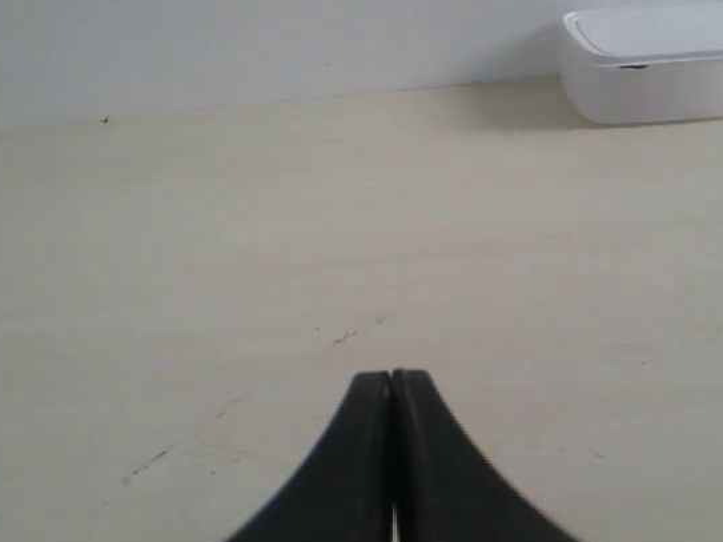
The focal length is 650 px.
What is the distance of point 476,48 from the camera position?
0.622 meters

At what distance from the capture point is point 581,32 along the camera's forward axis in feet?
1.837

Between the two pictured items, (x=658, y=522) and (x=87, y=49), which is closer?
(x=658, y=522)

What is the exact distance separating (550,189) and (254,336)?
24.7 centimetres

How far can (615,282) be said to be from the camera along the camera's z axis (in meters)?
0.396

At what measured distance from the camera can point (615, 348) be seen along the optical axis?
355mm

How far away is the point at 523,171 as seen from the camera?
509 mm

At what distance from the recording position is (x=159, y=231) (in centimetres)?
48.7

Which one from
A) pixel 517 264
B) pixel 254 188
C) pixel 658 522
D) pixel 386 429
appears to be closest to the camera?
pixel 386 429

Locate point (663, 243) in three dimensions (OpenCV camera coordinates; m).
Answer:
(0.197, -0.018, 0.424)

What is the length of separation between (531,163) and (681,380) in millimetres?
235

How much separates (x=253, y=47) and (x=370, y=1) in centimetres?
11.8

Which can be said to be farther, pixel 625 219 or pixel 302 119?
pixel 302 119

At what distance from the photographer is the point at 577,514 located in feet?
0.931

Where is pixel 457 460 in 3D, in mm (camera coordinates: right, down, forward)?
(12, 24, 86)

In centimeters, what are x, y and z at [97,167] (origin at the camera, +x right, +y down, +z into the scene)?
(-22.7, -9.0, 57.5)

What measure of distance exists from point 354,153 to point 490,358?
260 millimetres

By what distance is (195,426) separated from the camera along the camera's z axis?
33.9cm

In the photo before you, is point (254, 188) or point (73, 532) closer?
point (73, 532)

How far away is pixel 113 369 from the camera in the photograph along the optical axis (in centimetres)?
37.7

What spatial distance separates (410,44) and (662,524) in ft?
1.557

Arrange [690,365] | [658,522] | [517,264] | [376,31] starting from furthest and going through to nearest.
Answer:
[376,31]
[517,264]
[690,365]
[658,522]

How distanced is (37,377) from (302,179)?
9.50 inches
